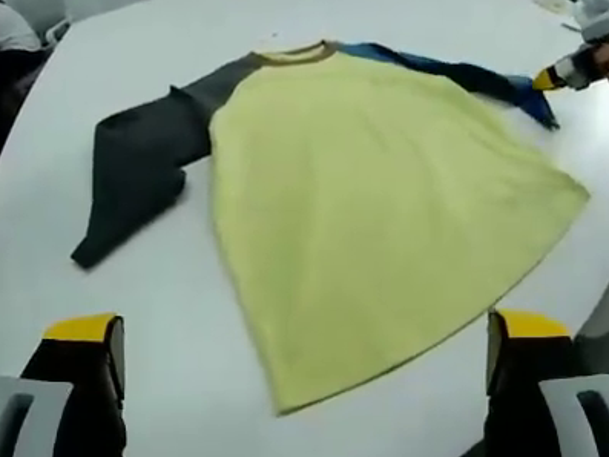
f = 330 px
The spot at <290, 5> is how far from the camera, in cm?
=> 61
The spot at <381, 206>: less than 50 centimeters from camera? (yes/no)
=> yes
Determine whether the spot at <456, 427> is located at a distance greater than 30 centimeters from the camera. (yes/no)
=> no
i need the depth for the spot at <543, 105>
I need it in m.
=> 0.35
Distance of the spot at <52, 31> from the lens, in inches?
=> 43
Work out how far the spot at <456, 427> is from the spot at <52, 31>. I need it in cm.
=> 204
